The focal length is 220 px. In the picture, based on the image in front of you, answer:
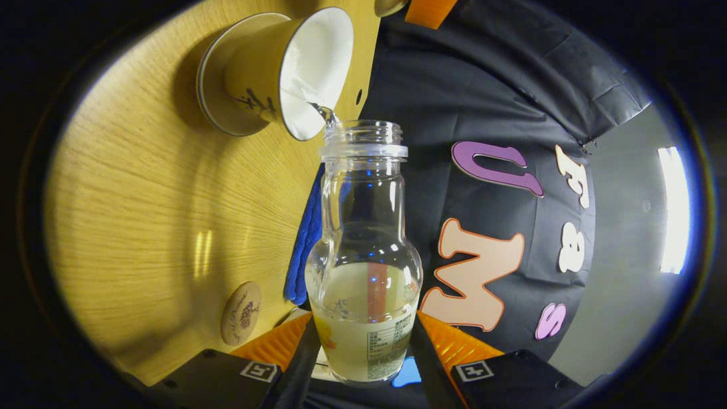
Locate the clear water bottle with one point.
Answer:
(367,242)

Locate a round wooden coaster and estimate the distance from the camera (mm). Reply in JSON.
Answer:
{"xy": [241, 312], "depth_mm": 166}

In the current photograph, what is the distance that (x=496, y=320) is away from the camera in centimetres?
49.4

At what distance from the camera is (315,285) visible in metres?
0.09

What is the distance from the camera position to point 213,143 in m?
0.11

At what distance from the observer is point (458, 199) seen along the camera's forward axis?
0.60 m

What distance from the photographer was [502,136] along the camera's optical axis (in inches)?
24.41

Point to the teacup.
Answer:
[254, 75]

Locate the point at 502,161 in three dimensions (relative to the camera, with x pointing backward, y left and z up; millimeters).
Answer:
(-593, -461, 175)

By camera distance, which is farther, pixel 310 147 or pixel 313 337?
pixel 310 147

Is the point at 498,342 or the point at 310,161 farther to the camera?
the point at 498,342

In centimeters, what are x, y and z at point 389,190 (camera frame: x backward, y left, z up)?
(-8.7, -1.1, 0.6)

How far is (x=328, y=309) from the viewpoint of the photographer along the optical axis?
0.08 metres

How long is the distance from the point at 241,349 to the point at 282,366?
0.03 meters

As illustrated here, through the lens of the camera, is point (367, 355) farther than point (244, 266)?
No

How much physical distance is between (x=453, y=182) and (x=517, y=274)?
0.41m

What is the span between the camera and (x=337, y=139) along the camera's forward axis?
0.280 feet

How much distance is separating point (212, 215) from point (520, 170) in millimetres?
822

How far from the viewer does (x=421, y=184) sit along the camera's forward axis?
617 mm

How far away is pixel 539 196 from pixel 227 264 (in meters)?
0.90
